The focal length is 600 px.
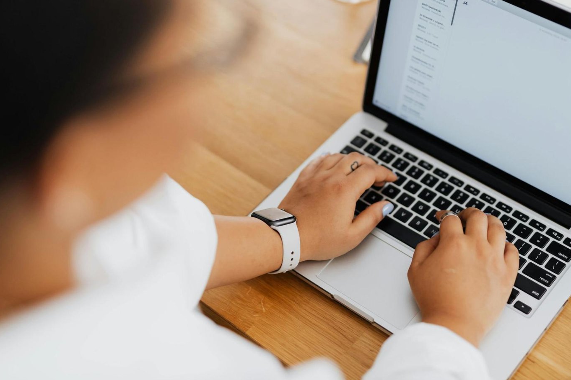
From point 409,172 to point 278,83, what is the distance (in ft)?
1.03

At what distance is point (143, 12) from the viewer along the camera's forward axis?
0.37 meters

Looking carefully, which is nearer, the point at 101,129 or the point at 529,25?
the point at 101,129

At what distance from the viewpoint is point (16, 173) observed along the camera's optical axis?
1.22ft

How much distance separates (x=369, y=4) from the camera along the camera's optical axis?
117cm

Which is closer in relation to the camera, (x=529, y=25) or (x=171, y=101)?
(x=171, y=101)

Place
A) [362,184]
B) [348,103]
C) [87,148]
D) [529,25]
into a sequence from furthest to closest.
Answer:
[348,103] > [362,184] > [529,25] > [87,148]

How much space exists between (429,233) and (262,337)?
262 mm

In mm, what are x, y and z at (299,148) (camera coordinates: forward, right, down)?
(957, 23, -67)

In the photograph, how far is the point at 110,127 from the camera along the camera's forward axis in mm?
380

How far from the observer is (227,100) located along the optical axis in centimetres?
103

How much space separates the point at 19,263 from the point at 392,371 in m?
0.37

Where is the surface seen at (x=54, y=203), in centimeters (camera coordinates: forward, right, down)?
(40, -15, 1)

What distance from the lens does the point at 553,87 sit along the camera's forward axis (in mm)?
710

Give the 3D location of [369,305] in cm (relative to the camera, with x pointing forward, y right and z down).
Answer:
(73, 10, 14)

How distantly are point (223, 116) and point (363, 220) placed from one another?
1.13ft

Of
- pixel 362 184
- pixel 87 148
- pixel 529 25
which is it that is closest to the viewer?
pixel 87 148

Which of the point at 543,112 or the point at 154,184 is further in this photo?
the point at 543,112

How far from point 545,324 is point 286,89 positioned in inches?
22.6

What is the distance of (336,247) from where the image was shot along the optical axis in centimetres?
77

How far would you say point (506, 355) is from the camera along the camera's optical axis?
672 mm

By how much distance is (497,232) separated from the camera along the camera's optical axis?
2.41 feet

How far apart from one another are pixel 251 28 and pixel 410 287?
0.67 metres
